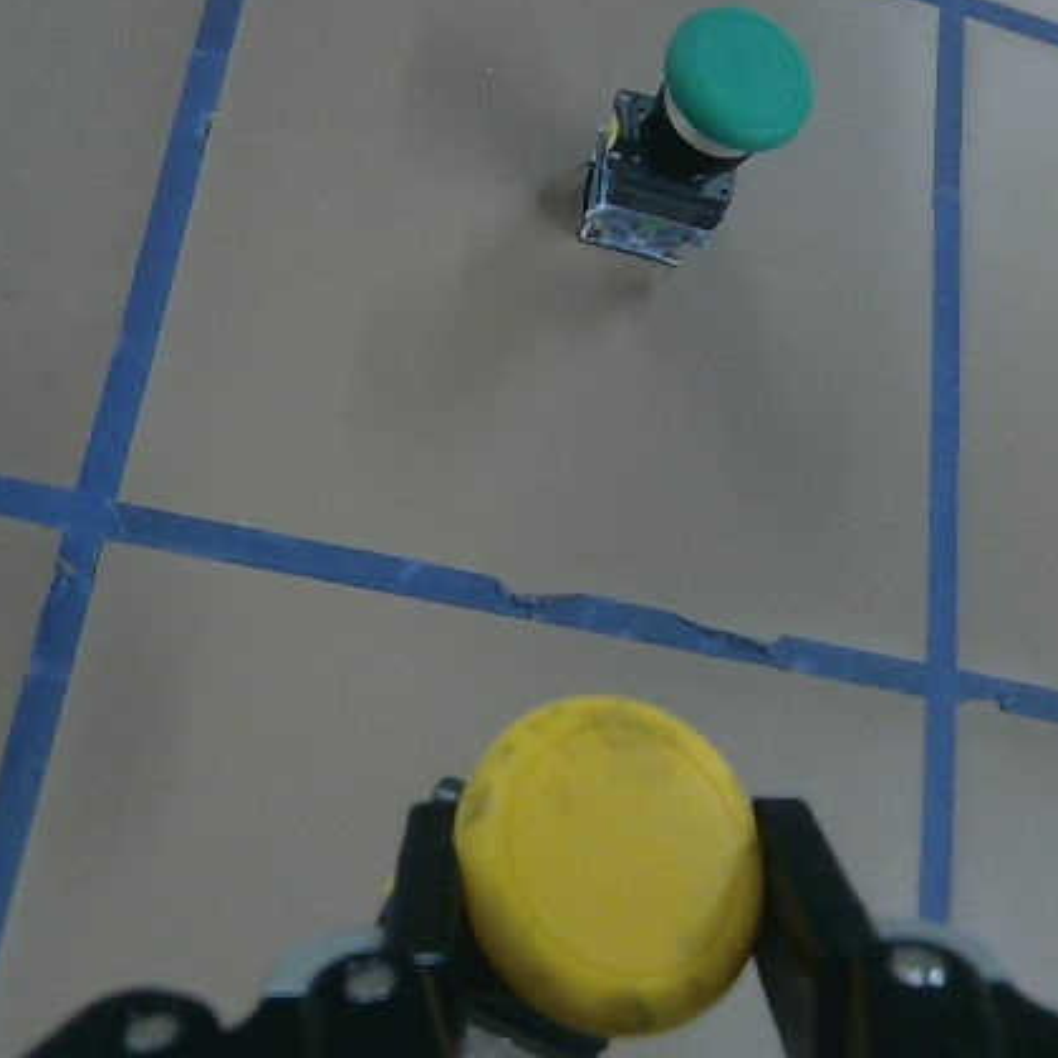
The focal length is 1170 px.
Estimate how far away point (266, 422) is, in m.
0.31
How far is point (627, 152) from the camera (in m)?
0.31
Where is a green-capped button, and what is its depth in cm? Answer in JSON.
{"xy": [736, 74], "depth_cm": 28.3}
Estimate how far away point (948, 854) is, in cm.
32.5
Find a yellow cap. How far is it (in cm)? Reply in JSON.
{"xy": [602, 829], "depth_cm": 14.0}
